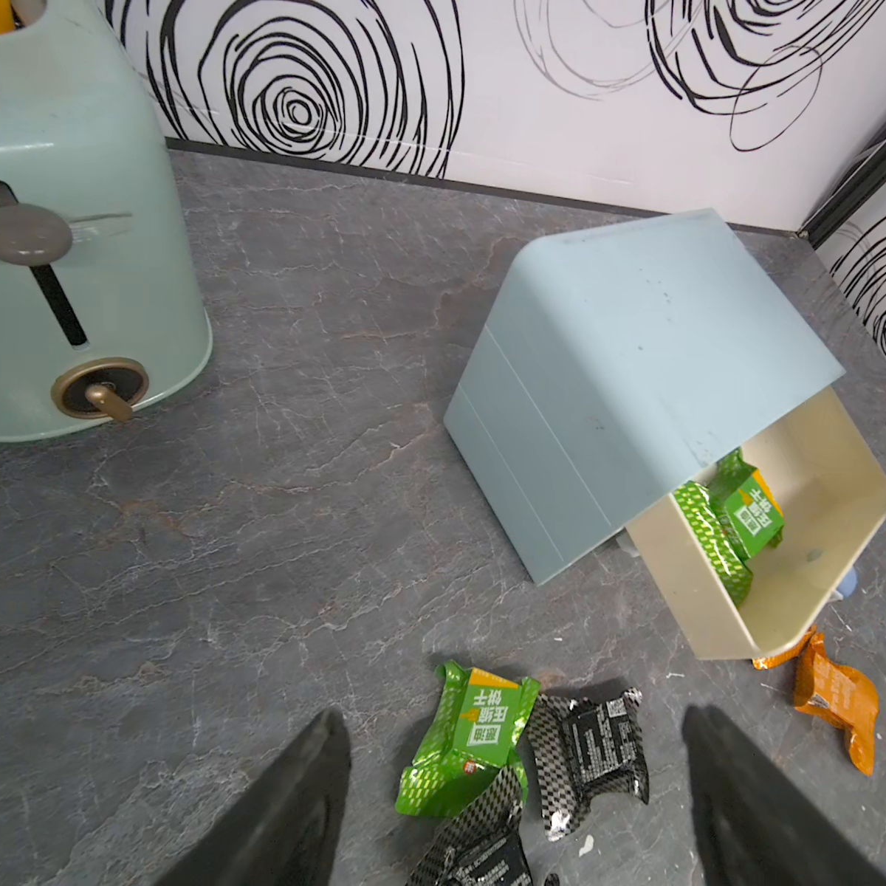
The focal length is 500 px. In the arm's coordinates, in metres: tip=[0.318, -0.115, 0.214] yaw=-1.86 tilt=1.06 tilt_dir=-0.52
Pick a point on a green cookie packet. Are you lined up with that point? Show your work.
Green cookie packet: at (484, 706)
Where the gripper would land if lowered vertically: (368, 757)
Error right in the image ≈ 0.056 m
Error up in the image ≈ 0.022 m
Image right, in the arm's axes = (cos(yaw), sin(yaw)) = (cos(-1.86), sin(-1.86)) = (-0.285, -0.958)
Image up, in the arm's axes = (-sin(yaw), cos(yaw)) = (0.958, -0.285)
Move = error right * image right + error up * image up = 0.056 * (-0.285, -0.958) + 0.022 * (0.958, -0.285) = (0.005, -0.060) m
Goal = tip + move = (0.318, -0.115) + (0.005, -0.060) = (0.323, -0.175) m
Length of the move = sqrt(0.005^2 + (-0.060)^2) = 0.060 m
Lined up (within 0.02 m)? 0.060 >= 0.02, so no
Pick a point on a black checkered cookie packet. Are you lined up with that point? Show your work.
Black checkered cookie packet: at (582, 736)
Where the gripper would land if lowered vertically: (368, 757)
Error right in the image ≈ 0.118 m
Error up in the image ≈ 0.010 m
Image right, in the arm's axes = (cos(yaw), sin(yaw)) = (cos(-1.86), sin(-1.86)) = (-0.285, -0.958)
Image up, in the arm's axes = (-sin(yaw), cos(yaw)) = (0.958, -0.285)
Move = error right * image right + error up * image up = 0.118 * (-0.285, -0.958) + 0.010 * (0.958, -0.285) = (-0.024, -0.116) m
Goal = tip + move = (0.318, -0.115) + (-0.024, -0.116) = (0.294, -0.231) m
Length of the move = sqrt((-0.024)^2 + (-0.116)^2) = 0.118 m
Lined up (within 0.02 m)? 0.118 >= 0.02, so no
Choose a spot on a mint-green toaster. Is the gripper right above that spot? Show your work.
Mint-green toaster: at (16, 198)
Where the gripper would land if lowered vertically: (368, 757)
Error right in the image ≈ -0.162 m
Error up in the image ≈ 0.153 m
Image right, in the arm's axes = (cos(yaw), sin(yaw)) = (cos(-1.86), sin(-1.86)) = (-0.285, -0.958)
Image up, in the arm's axes = (-sin(yaw), cos(yaw)) = (0.958, -0.285)
Move = error right * image right + error up * image up = -0.162 * (-0.285, -0.958) + 0.153 * (0.958, -0.285) = (0.193, 0.112) m
Goal = tip + move = (0.318, -0.115) + (0.193, 0.112) = (0.511, -0.003) m
Length of the move = sqrt(0.193^2 + 0.112^2) = 0.223 m
Lined up (within 0.02 m)? 0.223 >= 0.02, so no
